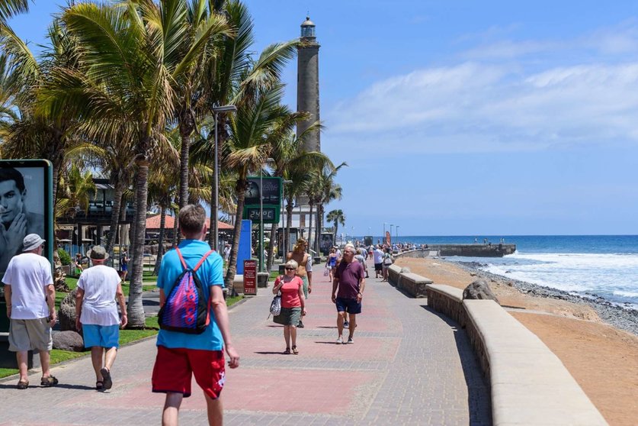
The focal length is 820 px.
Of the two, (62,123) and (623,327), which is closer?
(62,123)

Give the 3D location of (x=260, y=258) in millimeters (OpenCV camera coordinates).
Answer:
(-2677, 2069, 37500)

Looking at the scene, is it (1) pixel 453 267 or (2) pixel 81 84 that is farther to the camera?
(1) pixel 453 267

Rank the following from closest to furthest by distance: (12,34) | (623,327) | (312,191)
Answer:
(12,34) → (623,327) → (312,191)

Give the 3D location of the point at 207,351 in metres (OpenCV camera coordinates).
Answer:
(-0.74, 0.92, 5.45)

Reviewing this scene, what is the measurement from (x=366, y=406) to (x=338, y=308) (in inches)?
217

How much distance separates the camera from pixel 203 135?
28234 millimetres

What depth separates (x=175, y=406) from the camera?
5359 millimetres

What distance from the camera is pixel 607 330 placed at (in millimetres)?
22359

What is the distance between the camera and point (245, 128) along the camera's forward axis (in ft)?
85.8

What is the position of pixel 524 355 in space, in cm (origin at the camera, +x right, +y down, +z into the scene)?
(219, 151, 876)

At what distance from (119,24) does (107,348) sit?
7814mm

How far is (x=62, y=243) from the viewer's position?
52719 millimetres

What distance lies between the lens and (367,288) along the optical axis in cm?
3161

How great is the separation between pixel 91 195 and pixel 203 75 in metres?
25.0

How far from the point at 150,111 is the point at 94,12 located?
1997 mm

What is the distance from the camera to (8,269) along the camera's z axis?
30.1 feet

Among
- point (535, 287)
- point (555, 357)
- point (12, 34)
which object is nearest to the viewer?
point (555, 357)

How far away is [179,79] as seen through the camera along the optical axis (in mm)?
17438

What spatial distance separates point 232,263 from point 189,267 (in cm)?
2109

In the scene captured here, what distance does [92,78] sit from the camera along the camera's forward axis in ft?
50.1

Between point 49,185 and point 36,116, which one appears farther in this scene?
point 36,116

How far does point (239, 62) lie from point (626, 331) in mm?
14197
